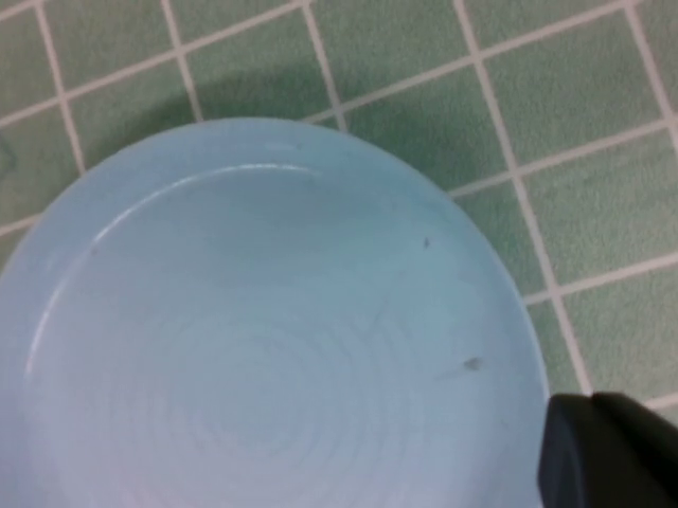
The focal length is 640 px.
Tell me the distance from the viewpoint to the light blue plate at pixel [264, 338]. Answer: Approximately 24.1 cm.
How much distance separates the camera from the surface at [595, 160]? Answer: I'd estimate 22.4 cm.
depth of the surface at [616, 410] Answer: Its depth is about 10.5 cm.
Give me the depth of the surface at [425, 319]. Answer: It's about 23.0 cm away.
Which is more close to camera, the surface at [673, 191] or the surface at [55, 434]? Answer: The surface at [673, 191] is in front.
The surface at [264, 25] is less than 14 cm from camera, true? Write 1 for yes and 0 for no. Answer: 0
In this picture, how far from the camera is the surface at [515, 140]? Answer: Somewhere near 22.9 cm.
